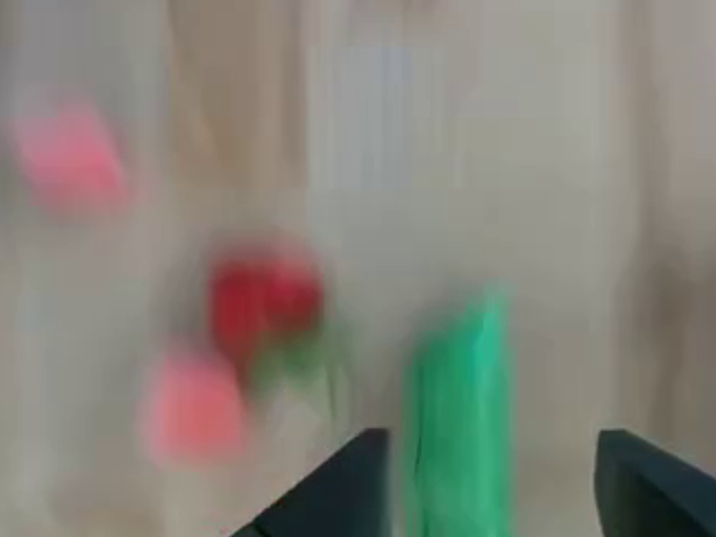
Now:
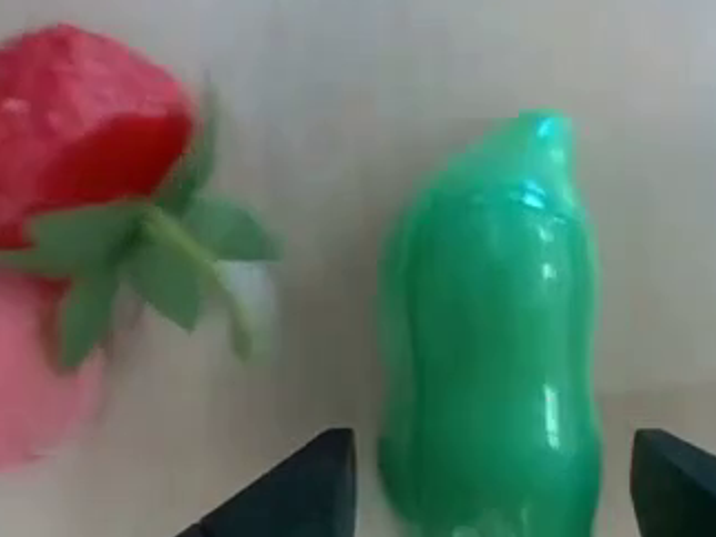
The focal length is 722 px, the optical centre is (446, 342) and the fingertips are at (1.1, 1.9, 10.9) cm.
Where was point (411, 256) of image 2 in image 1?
[421, 369]
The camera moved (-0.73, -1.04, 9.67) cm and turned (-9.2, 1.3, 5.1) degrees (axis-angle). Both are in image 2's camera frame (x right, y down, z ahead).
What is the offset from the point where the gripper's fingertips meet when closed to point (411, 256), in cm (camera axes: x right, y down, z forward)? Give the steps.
Same point in image 1: (421, 369)
Lens distortion: small
Without the rotation = (421, 369) rotated by (9.2, -1.3, -5.1) degrees = (402, 256)
Disparity in x = 402 - 411 = -9 px, too small to triangulate
Depth: about 9.0 cm
Right of the camera = (x - centre x) * depth / focal length = (411 - 446) * 9.0 / 722 = -0.4 cm
Down from the camera = (y - centre y) * depth / focal length = (256 - 342) * 9.0 / 722 = -1.1 cm
Offset = (right, down, depth) - fingertips = (-0.4, -1.1, 9.0) - (1.1, 1.9, 10.9) = (-1.5, -3.0, -1.9) cm
Between the fingers? no
